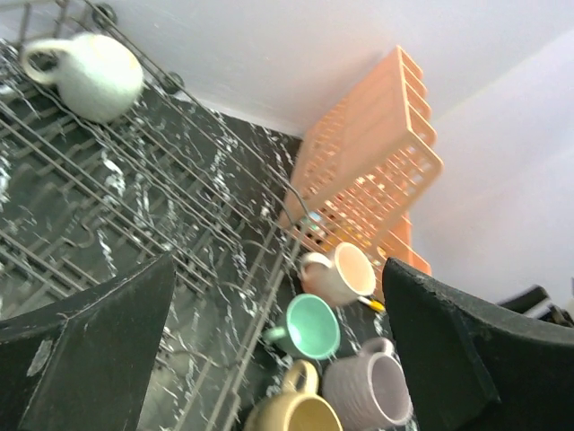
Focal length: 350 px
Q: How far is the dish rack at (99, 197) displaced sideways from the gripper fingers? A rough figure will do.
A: My estimate is 22 cm left.
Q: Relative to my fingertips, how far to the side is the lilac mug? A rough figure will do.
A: 11 cm right.
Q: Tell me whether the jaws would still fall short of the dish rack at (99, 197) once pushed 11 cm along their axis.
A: yep
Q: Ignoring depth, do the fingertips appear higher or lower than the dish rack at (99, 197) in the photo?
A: In the photo, the fingertips appear lower than the dish rack at (99, 197).
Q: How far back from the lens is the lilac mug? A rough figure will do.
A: 45 cm.
